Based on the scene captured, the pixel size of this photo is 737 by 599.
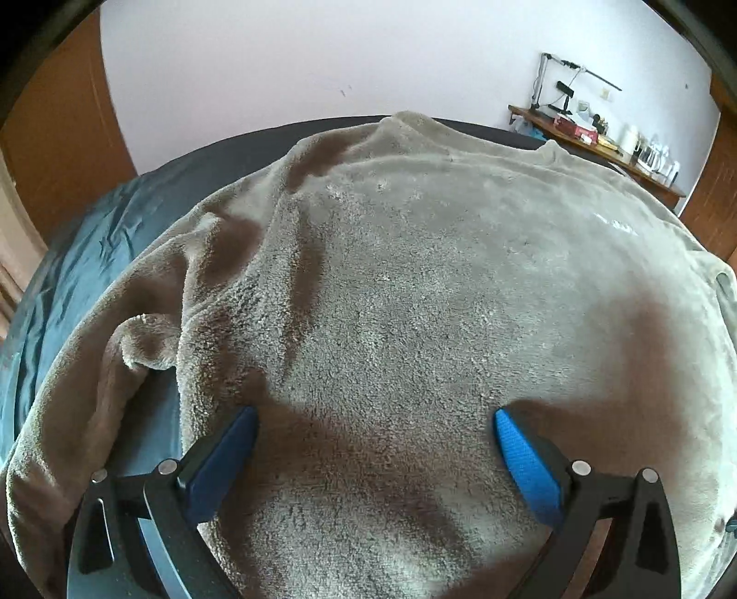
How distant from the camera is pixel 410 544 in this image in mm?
79

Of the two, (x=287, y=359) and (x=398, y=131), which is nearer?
(x=287, y=359)

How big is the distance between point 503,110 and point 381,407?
176.3 cm

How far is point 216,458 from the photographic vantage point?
7.0 cm

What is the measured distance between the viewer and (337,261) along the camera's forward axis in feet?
0.51

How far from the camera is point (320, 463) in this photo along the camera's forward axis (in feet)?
0.32

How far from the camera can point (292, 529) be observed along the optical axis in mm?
83

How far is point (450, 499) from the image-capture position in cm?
8.8

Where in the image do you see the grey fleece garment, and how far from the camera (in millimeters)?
[415,286], 147 millimeters

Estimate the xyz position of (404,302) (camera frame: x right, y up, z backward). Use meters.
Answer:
(0.016, 0.009, -0.141)

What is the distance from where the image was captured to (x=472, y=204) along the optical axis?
189 mm

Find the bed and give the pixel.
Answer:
(69, 286)

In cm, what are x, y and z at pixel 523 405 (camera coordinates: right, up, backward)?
(6.6, -3.7, -10.9)

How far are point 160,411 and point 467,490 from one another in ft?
0.53

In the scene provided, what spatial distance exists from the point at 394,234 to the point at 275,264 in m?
0.07

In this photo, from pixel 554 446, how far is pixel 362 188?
0.650ft

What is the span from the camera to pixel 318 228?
0.17 meters

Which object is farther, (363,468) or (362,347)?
(362,347)

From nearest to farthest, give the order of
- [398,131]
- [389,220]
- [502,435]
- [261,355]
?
1. [502,435]
2. [261,355]
3. [389,220]
4. [398,131]
